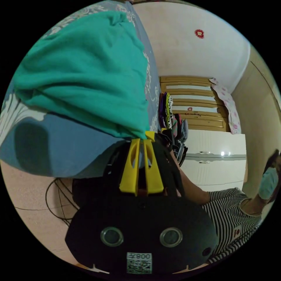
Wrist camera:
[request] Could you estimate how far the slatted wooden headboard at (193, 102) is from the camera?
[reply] 2.00 meters
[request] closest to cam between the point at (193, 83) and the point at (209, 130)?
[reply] The point at (209, 130)
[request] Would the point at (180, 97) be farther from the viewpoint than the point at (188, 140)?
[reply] Yes
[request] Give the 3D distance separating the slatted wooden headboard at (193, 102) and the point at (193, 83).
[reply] 0.87 meters
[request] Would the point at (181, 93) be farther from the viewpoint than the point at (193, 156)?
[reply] Yes
